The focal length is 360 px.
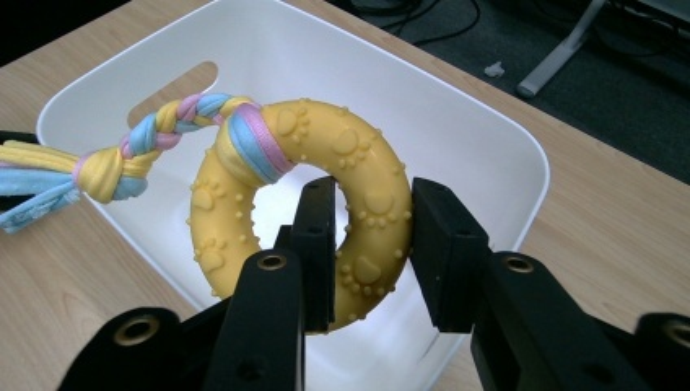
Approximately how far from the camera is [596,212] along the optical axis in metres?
0.341

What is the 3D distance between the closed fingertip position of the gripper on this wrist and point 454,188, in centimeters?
17.3

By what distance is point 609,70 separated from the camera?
1429 millimetres

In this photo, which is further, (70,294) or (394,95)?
(70,294)

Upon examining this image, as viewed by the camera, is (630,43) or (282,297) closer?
(282,297)

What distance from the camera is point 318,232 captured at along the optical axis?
7.8 cm

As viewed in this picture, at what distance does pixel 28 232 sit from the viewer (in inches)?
12.73

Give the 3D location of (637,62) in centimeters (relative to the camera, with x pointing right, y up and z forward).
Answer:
(121.2, 54.8, 145.4)

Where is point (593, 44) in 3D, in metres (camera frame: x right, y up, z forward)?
(1.067, 0.645, 1.506)

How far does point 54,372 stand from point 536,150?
369mm

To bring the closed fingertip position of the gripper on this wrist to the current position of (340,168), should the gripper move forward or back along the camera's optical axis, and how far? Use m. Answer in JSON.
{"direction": "back", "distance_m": 0.018}

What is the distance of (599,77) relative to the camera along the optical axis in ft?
4.618

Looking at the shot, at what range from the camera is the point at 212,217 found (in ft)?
0.319

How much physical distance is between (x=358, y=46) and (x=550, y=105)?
4.460ft

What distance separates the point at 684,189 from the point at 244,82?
0.447m

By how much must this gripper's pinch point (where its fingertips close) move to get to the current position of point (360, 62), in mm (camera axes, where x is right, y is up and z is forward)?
(3, 100, 137)

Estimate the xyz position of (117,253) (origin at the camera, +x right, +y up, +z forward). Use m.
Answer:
(-0.202, -0.052, 0.314)

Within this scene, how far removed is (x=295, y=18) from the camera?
10.34 inches

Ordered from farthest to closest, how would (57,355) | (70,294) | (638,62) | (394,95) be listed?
(638,62)
(70,294)
(57,355)
(394,95)

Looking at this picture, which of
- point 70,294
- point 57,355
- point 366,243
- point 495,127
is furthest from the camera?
point 70,294

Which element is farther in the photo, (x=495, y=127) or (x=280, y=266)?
(x=495, y=127)

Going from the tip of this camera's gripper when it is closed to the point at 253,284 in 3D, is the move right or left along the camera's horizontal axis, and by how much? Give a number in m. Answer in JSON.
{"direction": "left", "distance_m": 0.025}

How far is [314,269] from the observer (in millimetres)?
76

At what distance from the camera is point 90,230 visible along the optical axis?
0.325m

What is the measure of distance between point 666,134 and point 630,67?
1.131ft

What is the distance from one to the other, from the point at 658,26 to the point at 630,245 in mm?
1858

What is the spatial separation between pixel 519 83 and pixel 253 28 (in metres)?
1.316
